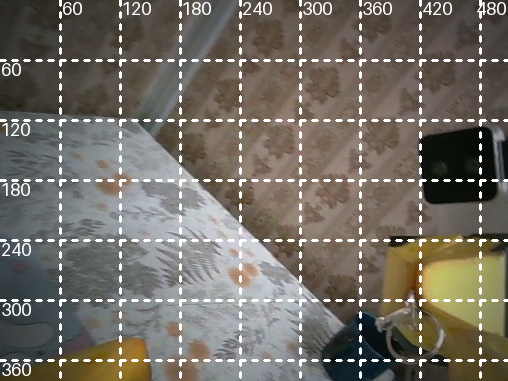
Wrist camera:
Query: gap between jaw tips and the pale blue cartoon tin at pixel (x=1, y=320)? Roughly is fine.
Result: 27 cm.
